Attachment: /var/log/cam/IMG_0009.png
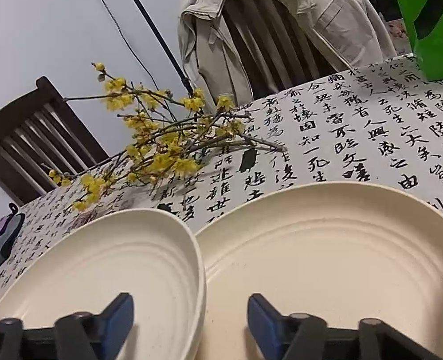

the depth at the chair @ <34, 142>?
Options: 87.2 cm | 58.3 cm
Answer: 87.2 cm
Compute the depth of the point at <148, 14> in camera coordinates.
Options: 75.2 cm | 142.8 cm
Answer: 142.8 cm
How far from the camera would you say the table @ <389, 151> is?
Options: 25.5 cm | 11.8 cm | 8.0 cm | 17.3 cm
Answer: 25.5 cm
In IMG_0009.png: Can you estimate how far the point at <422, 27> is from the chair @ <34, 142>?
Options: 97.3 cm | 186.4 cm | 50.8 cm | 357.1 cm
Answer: 97.3 cm
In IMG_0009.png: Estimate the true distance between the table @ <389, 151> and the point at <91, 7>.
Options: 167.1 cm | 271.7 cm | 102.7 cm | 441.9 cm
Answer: 167.1 cm
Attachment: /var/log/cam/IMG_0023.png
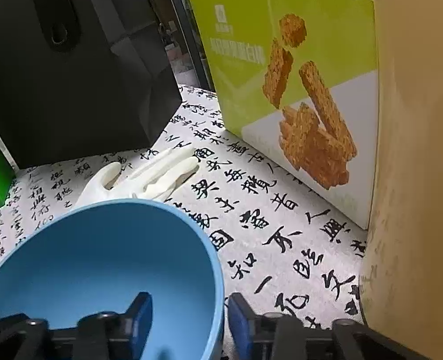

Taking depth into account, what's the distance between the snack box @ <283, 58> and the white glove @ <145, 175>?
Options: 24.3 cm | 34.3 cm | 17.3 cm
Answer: 17.3 cm
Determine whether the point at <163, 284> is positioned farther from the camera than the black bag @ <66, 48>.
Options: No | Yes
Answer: No
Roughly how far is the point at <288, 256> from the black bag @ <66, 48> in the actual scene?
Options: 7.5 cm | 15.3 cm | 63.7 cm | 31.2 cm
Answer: 31.2 cm
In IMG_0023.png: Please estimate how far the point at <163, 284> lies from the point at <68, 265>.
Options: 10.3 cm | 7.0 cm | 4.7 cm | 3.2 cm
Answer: 7.0 cm
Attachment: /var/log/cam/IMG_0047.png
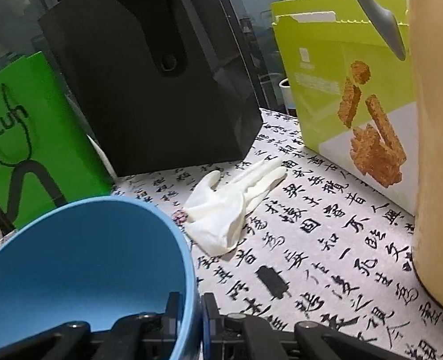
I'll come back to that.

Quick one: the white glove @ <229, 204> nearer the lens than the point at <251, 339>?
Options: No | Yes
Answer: No
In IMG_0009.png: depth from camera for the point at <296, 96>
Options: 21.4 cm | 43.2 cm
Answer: 43.2 cm
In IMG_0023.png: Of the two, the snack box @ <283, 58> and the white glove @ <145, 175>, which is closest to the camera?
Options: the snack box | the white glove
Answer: the snack box
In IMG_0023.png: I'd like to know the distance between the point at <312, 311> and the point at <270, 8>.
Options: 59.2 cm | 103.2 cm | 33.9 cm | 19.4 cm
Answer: 19.4 cm
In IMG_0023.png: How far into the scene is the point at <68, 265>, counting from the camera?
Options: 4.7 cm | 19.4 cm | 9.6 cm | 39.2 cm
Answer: 19.4 cm
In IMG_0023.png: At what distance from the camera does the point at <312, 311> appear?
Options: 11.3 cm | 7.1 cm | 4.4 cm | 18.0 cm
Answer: 18.0 cm
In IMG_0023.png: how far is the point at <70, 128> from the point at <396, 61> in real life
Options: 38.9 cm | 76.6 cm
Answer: 38.9 cm
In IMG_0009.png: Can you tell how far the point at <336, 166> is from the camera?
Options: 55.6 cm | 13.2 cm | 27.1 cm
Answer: 27.1 cm
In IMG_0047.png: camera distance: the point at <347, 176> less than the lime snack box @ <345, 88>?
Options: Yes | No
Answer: No
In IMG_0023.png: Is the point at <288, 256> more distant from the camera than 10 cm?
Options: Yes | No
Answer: Yes
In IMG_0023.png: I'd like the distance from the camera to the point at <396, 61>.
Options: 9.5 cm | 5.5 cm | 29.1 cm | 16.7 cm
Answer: 9.5 cm
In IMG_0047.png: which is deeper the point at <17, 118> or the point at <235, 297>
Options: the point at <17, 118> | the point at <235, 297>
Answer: the point at <17, 118>
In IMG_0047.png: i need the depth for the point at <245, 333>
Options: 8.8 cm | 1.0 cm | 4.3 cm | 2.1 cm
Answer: 8.8 cm
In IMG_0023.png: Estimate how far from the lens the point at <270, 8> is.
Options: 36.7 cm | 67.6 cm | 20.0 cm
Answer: 20.0 cm
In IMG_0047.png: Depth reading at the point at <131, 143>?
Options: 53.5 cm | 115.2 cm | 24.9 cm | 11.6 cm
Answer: 53.5 cm
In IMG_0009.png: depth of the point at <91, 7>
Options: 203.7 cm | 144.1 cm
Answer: 144.1 cm
